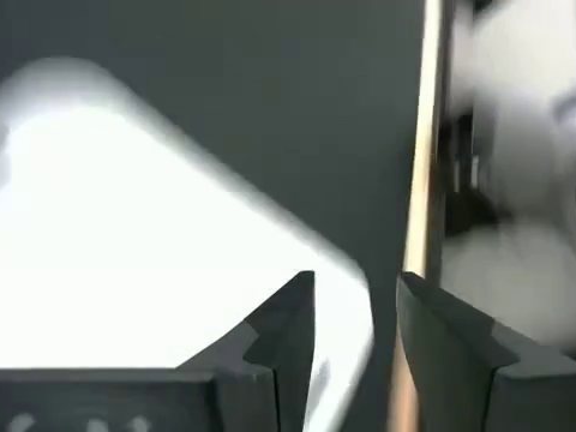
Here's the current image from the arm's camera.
- Depth to point (x=411, y=90), please. (Unit: cm) Number only.
= 35.4
- How much more depth does point (x=417, y=234) have than point (x=137, y=99)? (Unit: cm) Number only.
= 5.6
- Okay, point (x=103, y=351) versus point (x=245, y=345): which one's closer to the camera?
= point (x=245, y=345)
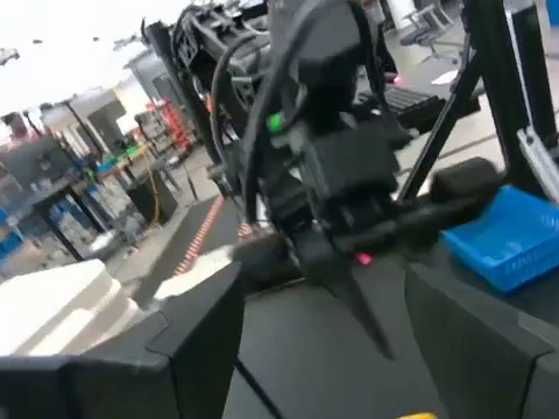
- Depth to point (x=434, y=363), please. (Unit: cm) Number only.
= 8.7
- Okay, point (x=171, y=116) versus point (x=518, y=269): which one's closer to the camera?
= point (x=518, y=269)
